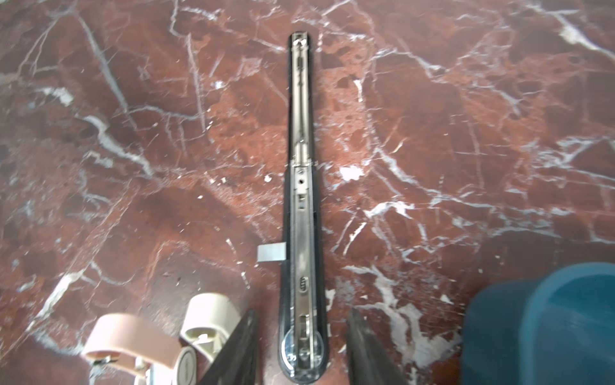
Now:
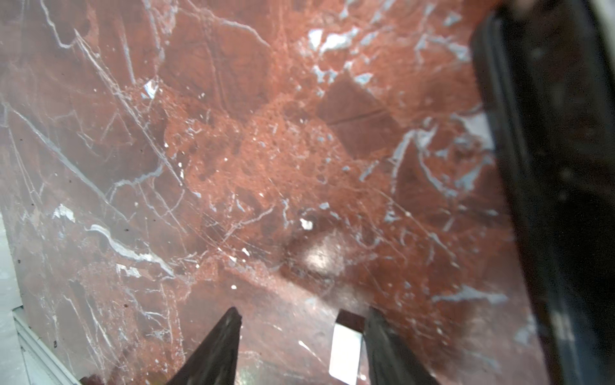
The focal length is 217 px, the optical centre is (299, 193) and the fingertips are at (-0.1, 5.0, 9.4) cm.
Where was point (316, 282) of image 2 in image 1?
[257, 207]
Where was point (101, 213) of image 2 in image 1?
[111, 114]
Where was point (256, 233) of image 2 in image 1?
[236, 173]
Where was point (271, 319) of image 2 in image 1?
[215, 222]
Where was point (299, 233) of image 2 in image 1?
[261, 181]
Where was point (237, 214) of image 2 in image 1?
[231, 160]
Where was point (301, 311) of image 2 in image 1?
[239, 221]
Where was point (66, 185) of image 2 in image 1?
[87, 82]
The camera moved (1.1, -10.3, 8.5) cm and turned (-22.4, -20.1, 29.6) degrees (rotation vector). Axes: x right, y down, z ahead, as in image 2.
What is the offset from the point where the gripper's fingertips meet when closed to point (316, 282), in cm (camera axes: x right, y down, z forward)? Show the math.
Match in image 1: (257, 207)
Lens distortion: small
Without the rotation = (257, 207) rotated by (22.4, 20.1, -29.6) degrees = (322, 123)
Shift in y = 123 - 282 = -159 px
Pixels from centre = 123 - 193 = -70 px
Depth = (focal length · move down - pixels from centre · move ahead) / shift = (217 · (-10.3) - (-70) · 8.5) / (-159) = (-2235.1 - (-595)) / (-159) = -1640.1 / (-159) = 10.3 cm
Right of the camera ≈ 0.8 cm
Down from the camera ≈ 3.9 cm
Offset = (right, down, depth) - fingertips = (0.8, 3.9, 10.3) - (-0.1, 5.0, 9.4) = (0.9, -1.1, 0.9) cm
Would closing now pinch that exact spot? maybe
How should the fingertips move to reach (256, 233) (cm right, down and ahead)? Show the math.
Match in image 1: (236, 173)
Lens distortion: small
Without the rotation = (236, 173) rotated by (22.4, 20.1, -29.6) degrees = (285, 103)
Shift in y = 103 - 233 = -130 px
Pixels from centre = 103 - 193 = -90 px
Depth = (focal length · move down - pixels from centre · move ahead) / shift = (217 · (-10.3) - (-90) · 8.5) / (-130) = (-2235.1 - (-765)) / (-130) = -1470.1 / (-130) = 11.3 cm
Right of the camera ≈ -2.3 cm
Down from the camera ≈ 1.9 cm
Offset = (right, down, depth) - fingertips = (-2.3, 1.9, 11.3) - (-0.1, 5.0, 9.4) = (-2.2, -3.1, 1.9) cm
Would closing now pinch that exact spot? no
